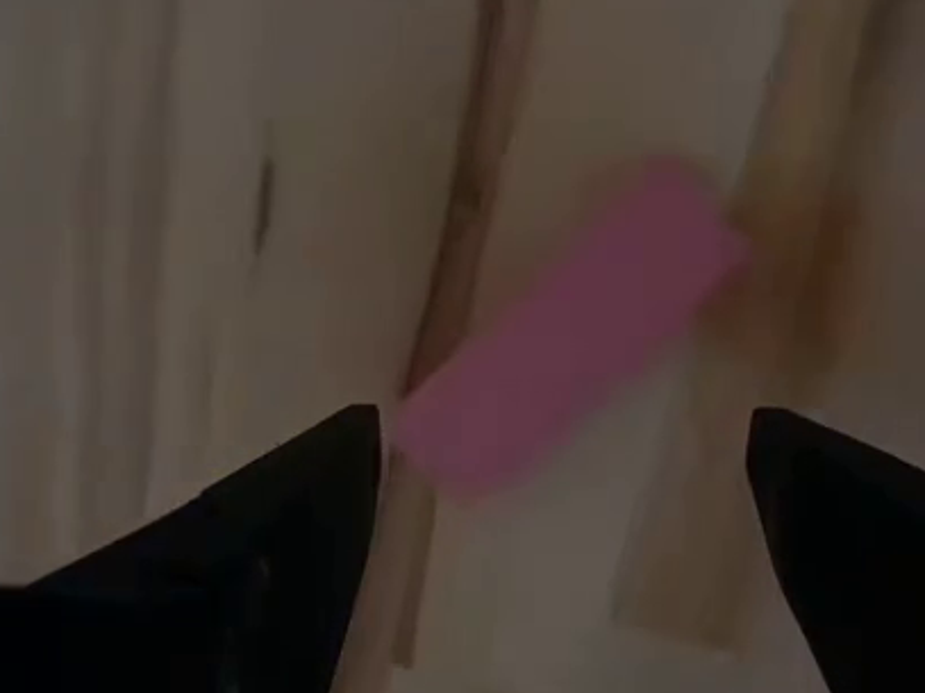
Prompt: Tell me whether the jaws would still fall short of the pink block near <605, 307> once pushed 10 cm along their axis. Return a boolean.
Response: False

Prompt: what's the in-plane offset to the pink block near <605, 307> from the tool tip's line
(in cm)
Response: 1.1 cm to the right; 0.5 cm up

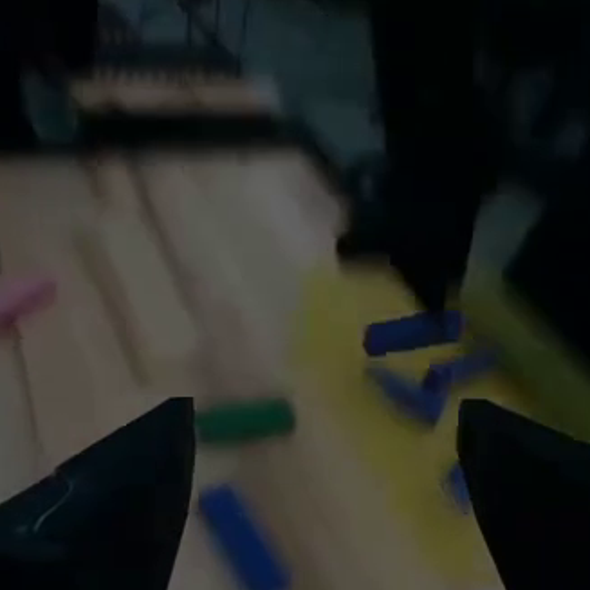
Prompt: Tell me whether the jaws would still fall short of the dark blue block near <260, 571> once pushed 40 cm along their axis. Return a boolean.
Response: False

Prompt: what's the in-plane offset to the green block near <237, 423> from the tool tip's line
(in cm)
Response: 3.7 cm to the left; 16.0 cm down

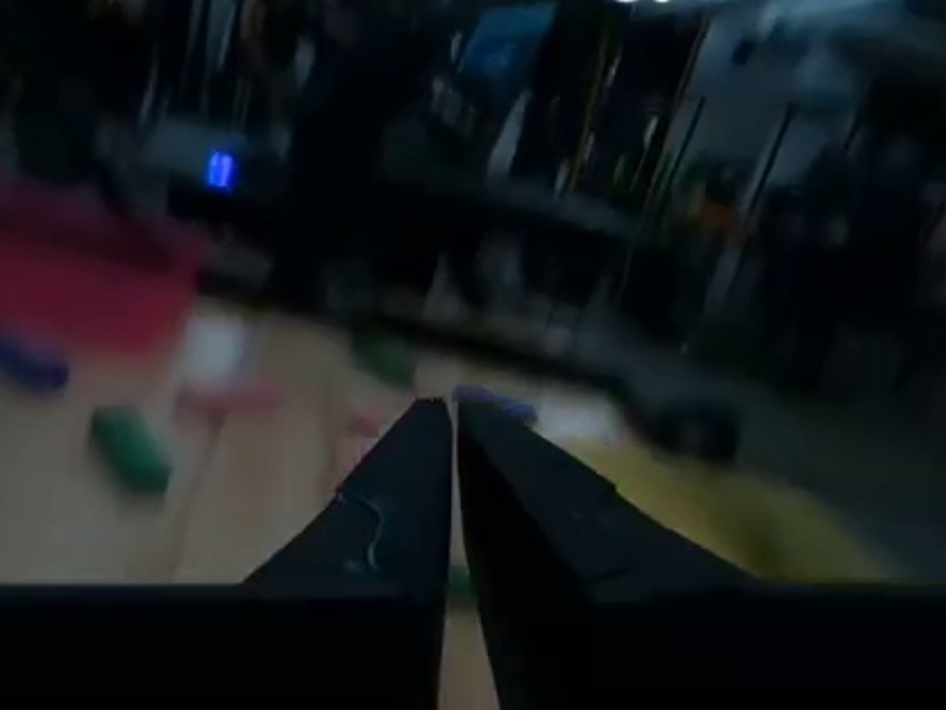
Prompt: Tell me whether the jaws would still fall short of the green block near <130, 450> once pushed 10 cm along their axis. Return a boolean.
Response: True

Prompt: what's the in-plane offset to the green block near <130, 450> from the tool tip's line
(in cm)
Response: 15.6 cm to the left; 16.9 cm down

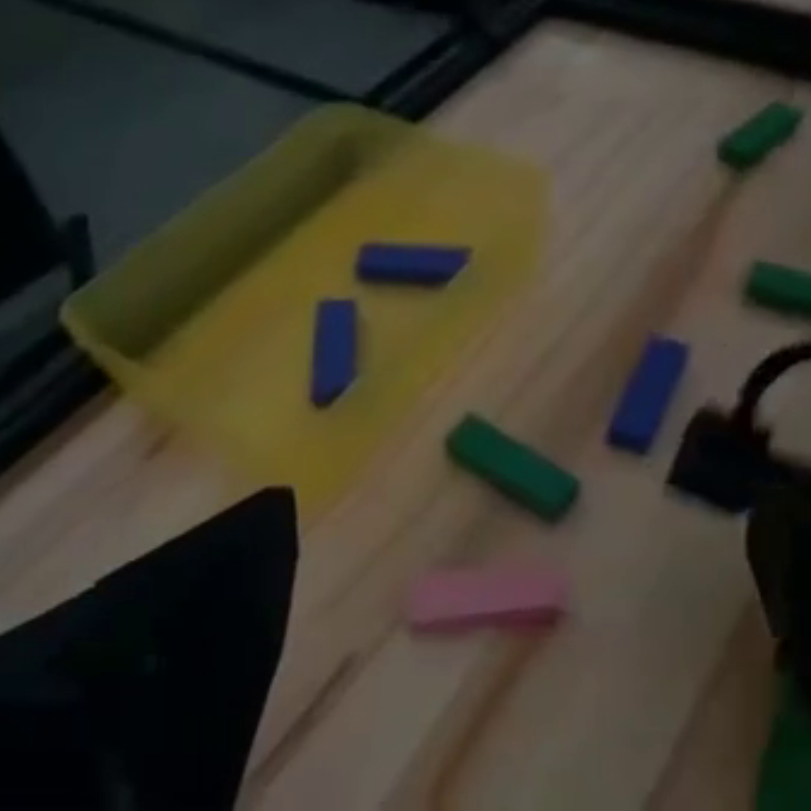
Prompt: Tell me whether the jaws would still fall short of the green block near <492, 453> once pushed 10 cm along their axis. Return a boolean.
Response: True

